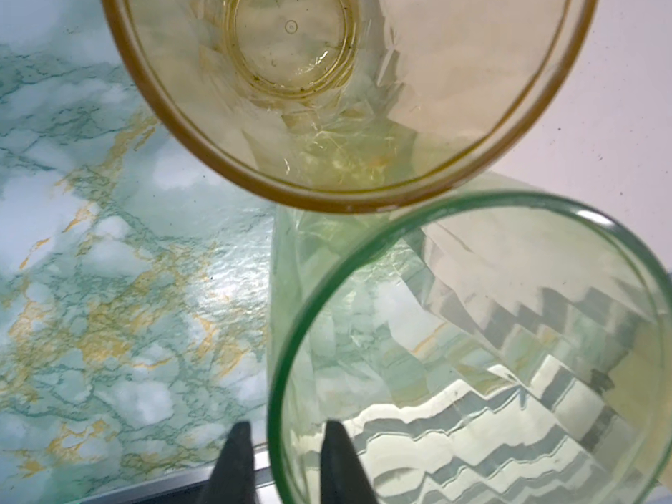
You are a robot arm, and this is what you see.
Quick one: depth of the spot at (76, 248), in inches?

8.4 in

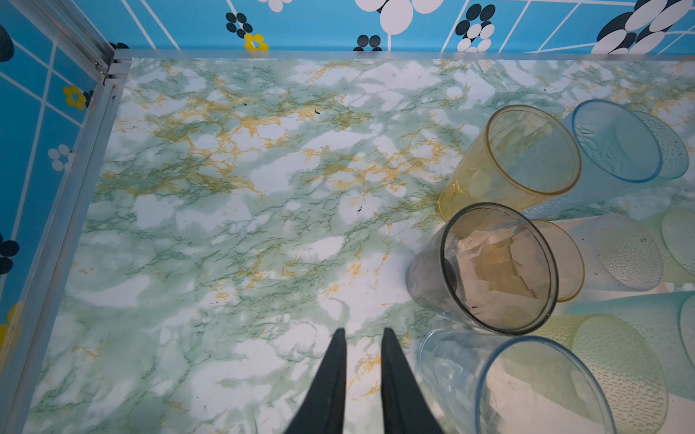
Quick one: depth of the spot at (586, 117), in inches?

9.8 in

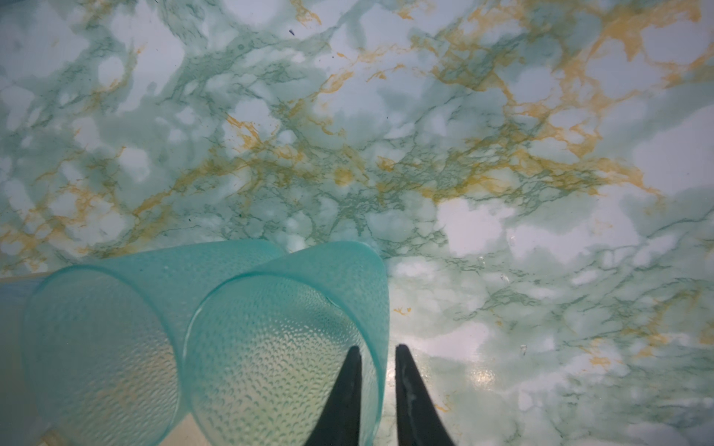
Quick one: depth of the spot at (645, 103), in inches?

6.5 in

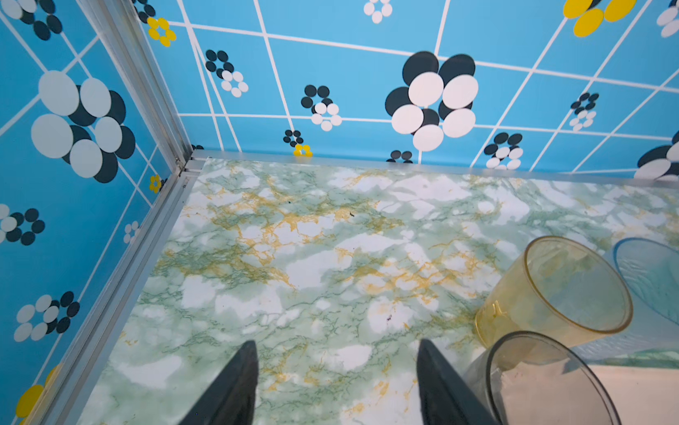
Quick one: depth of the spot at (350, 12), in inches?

14.4 in

